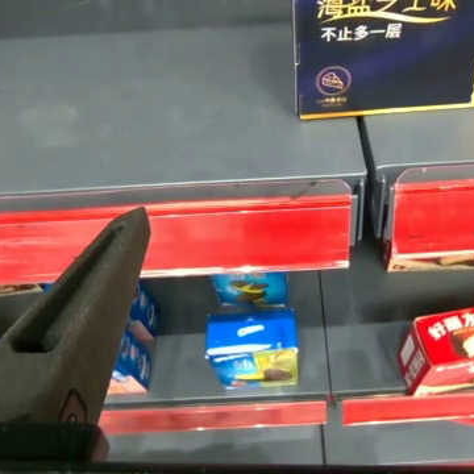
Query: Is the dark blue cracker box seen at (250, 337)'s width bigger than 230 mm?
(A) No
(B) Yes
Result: A
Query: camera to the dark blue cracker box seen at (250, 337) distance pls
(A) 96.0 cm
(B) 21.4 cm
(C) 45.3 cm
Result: C
